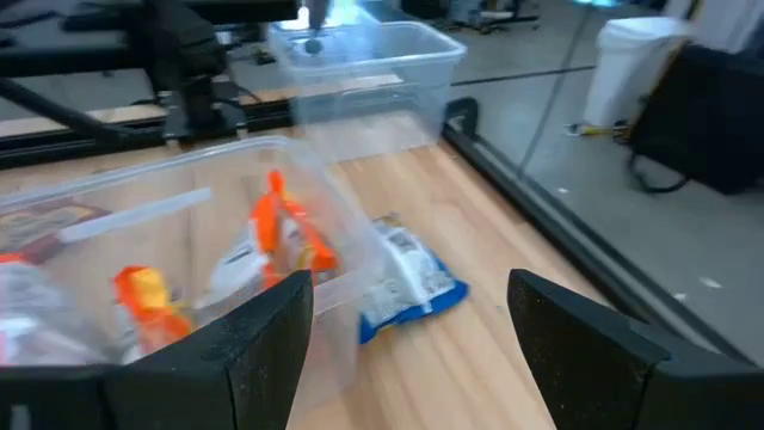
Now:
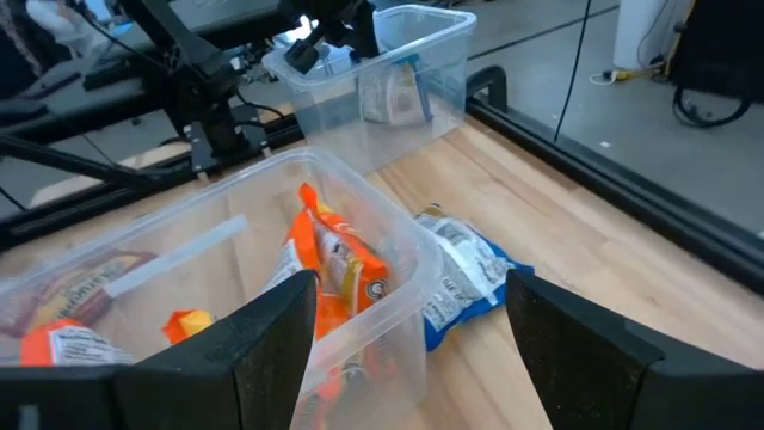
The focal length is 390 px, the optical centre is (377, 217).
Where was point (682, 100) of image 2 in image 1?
[634, 164]
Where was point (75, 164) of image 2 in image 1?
[40, 104]
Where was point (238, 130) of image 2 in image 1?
[216, 107]
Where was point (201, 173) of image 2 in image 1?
[170, 141]
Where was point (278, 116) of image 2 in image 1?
[256, 101]
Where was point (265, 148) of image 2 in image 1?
[241, 129]
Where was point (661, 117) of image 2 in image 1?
[615, 176]
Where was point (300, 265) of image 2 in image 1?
[256, 245]
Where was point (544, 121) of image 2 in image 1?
[512, 158]
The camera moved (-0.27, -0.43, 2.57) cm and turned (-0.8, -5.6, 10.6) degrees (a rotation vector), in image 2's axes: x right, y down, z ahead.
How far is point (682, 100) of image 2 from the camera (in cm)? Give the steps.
In image 1: (634, 164)
Lens distortion: small
Corrected for the turn = (634, 164) rotated by (0.8, 5.6, -10.6) degrees = (677, 101)
Disparity in x = 677 - 682 = -5 px, too small to triangulate
Depth ≈ 194.9 cm
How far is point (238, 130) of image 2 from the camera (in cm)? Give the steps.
In image 1: (216, 107)
Lens distortion: small
Corrected for the turn = (216, 107) rotated by (0.8, 5.6, -10.6) degrees = (241, 132)
Disparity in x = 241 - 238 = 3 px, too small to triangulate
Depth ≈ 62.7 cm
